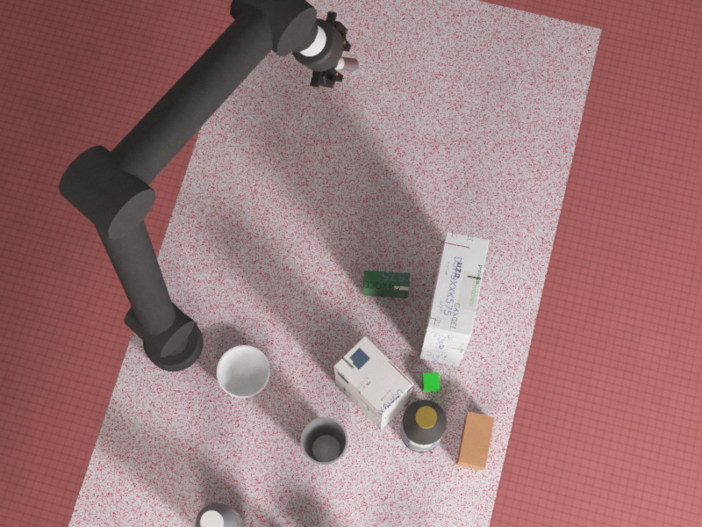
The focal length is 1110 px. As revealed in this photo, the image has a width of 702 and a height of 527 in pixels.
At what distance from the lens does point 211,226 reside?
181.6cm

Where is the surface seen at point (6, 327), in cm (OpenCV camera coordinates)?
(-82.4, 15.2, 265.7)

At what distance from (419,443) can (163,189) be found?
1.351 m

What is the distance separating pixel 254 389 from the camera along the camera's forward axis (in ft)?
5.669

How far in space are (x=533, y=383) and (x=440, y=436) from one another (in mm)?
1042

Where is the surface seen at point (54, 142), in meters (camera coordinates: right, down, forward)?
(-0.745, -0.303, 2.793)

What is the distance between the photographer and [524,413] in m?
2.587

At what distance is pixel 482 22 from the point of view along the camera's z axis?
1.919 m

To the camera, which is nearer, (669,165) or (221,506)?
(221,506)

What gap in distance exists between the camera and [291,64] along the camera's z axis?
6.229 ft

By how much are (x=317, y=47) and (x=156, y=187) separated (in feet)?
4.763

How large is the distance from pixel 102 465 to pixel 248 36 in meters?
0.775

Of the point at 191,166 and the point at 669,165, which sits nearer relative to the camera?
the point at 191,166

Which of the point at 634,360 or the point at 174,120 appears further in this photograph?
the point at 634,360

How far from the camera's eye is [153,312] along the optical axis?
1494 millimetres

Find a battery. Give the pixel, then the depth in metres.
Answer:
(347,64), 1.482 metres

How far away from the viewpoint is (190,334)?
1.729m

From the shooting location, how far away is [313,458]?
5.453 ft
